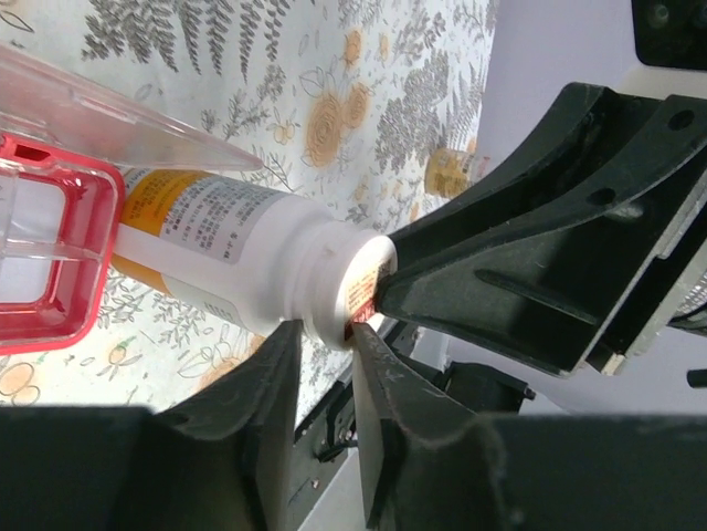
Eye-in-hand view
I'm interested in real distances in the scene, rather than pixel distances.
As the crow flies, point column 222, row 39 to point column 657, row 331 is 21.1 centimeters.
Looking at point column 484, row 401 and point column 518, row 91, the camera sits closer to point column 484, row 401.
The distance between the camera and point column 101, row 383 comes out to 20.0 centimeters.
